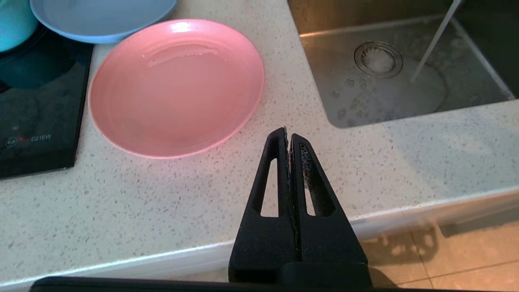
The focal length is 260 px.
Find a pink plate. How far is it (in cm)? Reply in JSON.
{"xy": [174, 85], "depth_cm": 34.1}
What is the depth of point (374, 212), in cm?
25.4
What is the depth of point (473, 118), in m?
0.289
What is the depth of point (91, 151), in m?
0.295
